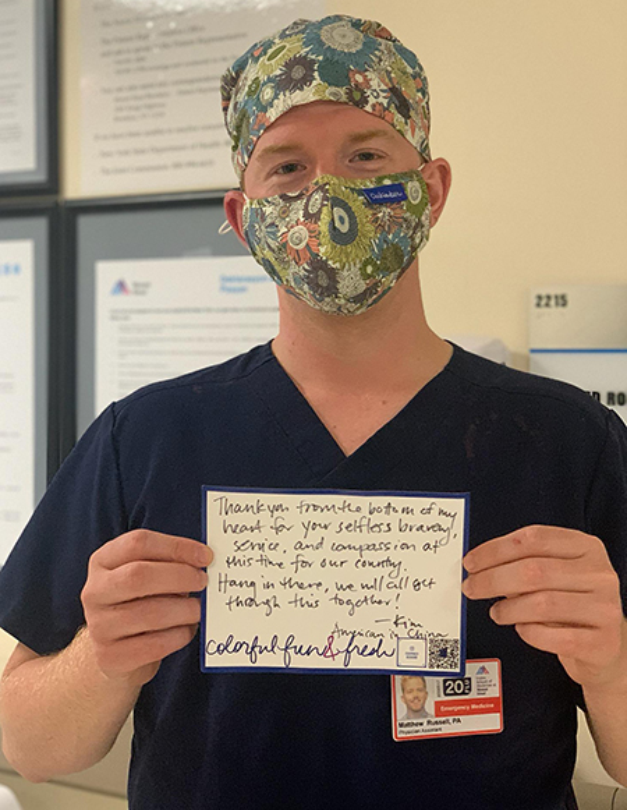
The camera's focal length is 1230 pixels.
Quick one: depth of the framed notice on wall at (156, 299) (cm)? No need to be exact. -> 152
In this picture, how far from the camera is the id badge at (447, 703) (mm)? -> 905
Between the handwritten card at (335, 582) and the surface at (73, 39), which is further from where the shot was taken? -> surface at (73, 39)
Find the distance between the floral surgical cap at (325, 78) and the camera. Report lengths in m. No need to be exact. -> 0.95
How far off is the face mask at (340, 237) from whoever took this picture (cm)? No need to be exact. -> 92
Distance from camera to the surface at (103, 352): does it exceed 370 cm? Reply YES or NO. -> NO
